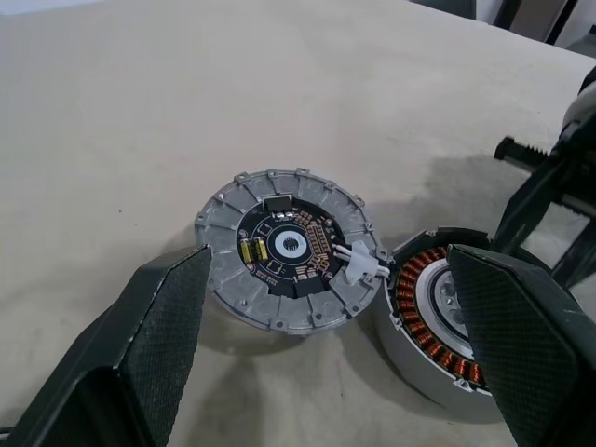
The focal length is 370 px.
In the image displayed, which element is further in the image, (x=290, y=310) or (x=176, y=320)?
(x=290, y=310)

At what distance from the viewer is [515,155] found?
205 mm

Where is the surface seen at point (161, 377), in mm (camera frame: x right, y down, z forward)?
(-26, 29, 70)

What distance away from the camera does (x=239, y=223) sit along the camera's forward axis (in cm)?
16.3

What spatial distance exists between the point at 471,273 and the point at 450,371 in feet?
0.235

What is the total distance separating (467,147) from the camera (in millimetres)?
282

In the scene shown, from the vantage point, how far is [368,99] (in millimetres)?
322

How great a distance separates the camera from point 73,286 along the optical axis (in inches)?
6.81

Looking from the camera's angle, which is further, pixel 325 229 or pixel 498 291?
pixel 325 229

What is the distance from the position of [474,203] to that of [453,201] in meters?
0.014

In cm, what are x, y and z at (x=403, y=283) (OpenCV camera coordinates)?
(4.7, 2.6, 16.6)

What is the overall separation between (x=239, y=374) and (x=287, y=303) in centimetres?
3.8

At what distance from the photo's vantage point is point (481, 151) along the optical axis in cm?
27.9

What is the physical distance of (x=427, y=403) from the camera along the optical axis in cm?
14.9

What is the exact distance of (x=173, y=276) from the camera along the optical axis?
7.8cm

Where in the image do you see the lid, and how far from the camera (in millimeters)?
[288, 247], 164 millimeters

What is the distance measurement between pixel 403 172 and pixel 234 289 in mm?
160

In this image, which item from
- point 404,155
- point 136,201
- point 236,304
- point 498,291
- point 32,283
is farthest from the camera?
point 404,155
